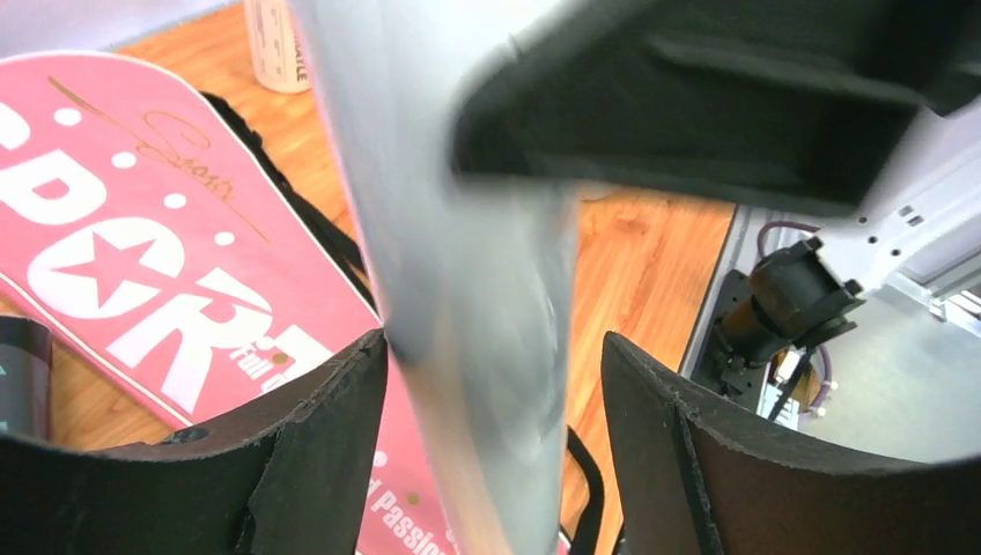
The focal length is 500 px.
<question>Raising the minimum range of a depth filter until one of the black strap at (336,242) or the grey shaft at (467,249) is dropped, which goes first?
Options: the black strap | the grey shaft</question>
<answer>the grey shaft</answer>
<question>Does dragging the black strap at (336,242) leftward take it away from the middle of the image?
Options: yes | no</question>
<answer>yes</answer>
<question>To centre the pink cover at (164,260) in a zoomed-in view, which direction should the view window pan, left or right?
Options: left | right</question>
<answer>left</answer>
